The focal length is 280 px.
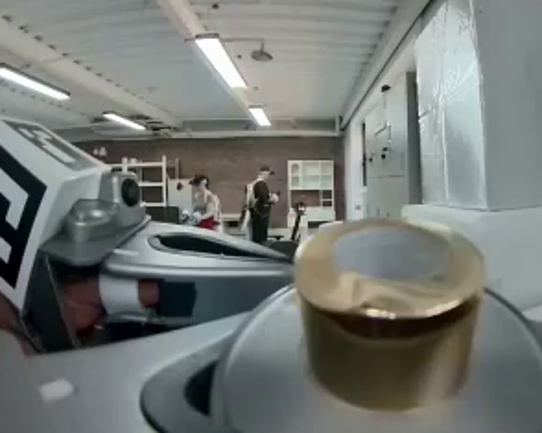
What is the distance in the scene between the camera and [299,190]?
4.746 meters

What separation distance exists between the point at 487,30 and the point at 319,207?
13.958ft

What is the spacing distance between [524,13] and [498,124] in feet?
1.286

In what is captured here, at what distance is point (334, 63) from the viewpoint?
3.034 m

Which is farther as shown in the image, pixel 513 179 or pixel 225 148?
pixel 225 148

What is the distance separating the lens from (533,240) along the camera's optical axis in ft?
1.452

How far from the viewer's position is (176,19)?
2.049 m

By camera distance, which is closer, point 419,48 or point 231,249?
point 231,249

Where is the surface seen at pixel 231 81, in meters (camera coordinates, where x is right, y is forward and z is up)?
(-0.511, 3.053, 1.455)

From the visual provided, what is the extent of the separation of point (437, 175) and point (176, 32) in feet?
9.409

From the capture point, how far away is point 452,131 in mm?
645

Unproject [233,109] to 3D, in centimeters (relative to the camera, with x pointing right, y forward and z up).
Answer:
(-72.4, 487.7, 180.9)

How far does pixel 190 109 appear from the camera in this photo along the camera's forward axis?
16.318ft

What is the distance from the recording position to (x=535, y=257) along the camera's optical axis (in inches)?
17.47

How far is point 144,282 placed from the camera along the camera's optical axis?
15.9cm

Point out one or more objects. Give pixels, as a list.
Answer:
- frosted bottle (386,428)
- gold cap (389,308)

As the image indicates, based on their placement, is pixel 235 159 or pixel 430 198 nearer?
pixel 430 198

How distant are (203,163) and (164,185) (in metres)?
0.910
